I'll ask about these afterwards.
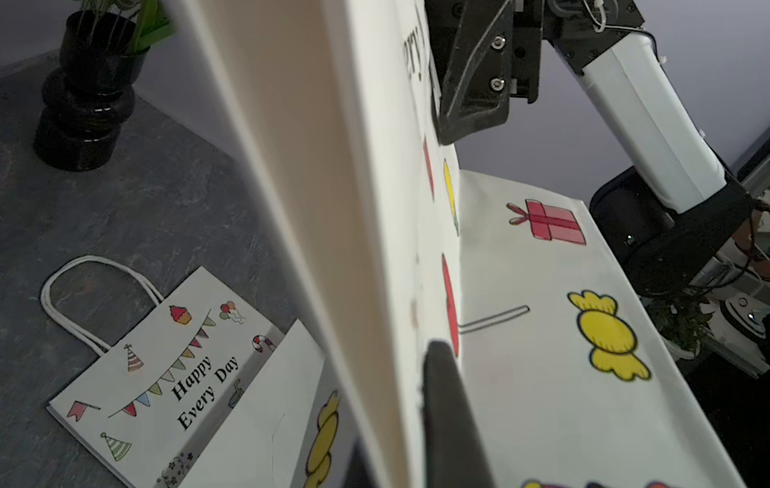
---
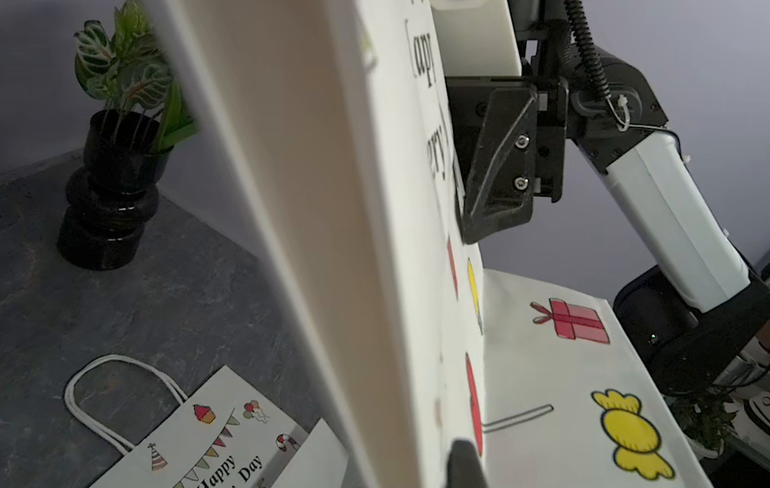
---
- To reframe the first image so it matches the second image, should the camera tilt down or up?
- up
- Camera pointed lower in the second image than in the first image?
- no
